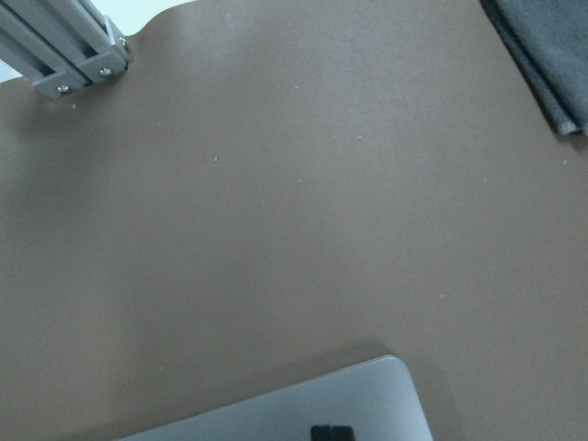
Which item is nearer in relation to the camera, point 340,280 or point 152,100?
point 340,280

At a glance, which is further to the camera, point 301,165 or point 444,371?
point 301,165

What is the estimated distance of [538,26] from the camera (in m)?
0.278

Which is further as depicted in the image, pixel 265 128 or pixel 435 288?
pixel 265 128

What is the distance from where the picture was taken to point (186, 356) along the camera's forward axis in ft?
0.884

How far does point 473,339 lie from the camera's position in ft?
0.825

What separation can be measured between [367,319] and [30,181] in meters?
0.258

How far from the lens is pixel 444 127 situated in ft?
0.920

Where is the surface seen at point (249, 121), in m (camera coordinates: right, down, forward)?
(-0.032, -0.068, 0.298)

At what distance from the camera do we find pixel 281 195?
284 millimetres

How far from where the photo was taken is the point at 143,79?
315 mm

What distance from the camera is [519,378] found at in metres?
0.245

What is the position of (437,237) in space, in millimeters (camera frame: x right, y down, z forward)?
(89, 12, 266)

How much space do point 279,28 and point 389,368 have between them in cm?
24.4

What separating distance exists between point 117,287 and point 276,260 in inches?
4.29

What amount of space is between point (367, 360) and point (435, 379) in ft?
0.136

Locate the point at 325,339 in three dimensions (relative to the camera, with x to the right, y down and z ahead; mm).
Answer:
(19, 74, 261)

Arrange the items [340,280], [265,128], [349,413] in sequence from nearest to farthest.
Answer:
[349,413], [340,280], [265,128]

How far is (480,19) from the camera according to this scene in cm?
29.3

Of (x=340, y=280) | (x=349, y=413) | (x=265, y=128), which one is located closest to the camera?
(x=349, y=413)

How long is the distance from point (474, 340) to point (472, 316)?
0.014 metres

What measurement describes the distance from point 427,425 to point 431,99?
0.203 m

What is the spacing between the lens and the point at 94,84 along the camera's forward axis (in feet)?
1.043
